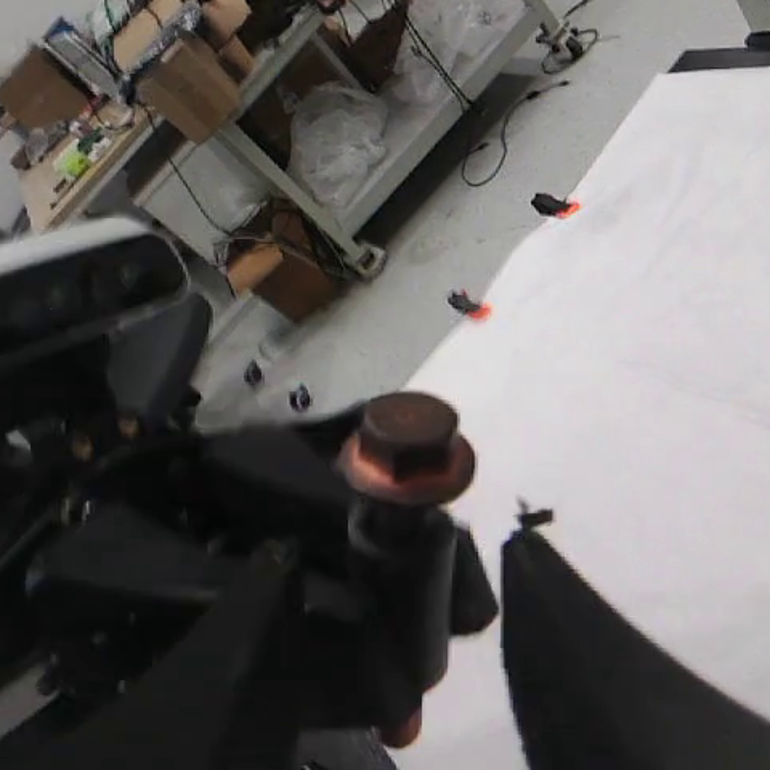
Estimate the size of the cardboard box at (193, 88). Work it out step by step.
Physical size ≈ 22.4 cm
Endpoints: (168, 120), (218, 59)
Size in the image = sqrt((218 - 168)^2 + (120 - 59)^2) = 79 px
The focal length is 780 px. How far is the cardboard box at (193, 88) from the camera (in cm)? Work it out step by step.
Depth = focal length * physical size / size in the image = 780 * 22.4 / 79 = 221.2 cm
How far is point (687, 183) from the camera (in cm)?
64.8
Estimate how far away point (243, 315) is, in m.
3.21
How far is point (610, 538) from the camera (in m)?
0.49
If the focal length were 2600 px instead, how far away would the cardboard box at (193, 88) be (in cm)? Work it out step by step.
Depth = focal length * physical size / size in the image = 2600 * 22.4 / 79 = 737.2 cm
